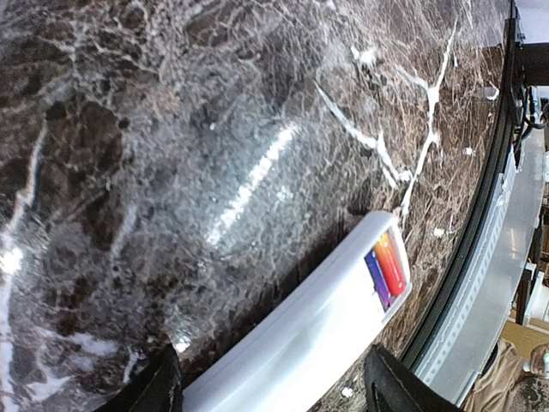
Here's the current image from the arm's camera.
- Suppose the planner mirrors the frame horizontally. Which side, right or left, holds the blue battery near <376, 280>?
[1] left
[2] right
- 1
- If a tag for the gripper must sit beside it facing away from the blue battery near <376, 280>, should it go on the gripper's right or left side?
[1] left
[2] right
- 1
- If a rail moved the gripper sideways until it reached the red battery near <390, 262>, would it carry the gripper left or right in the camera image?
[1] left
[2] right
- 2
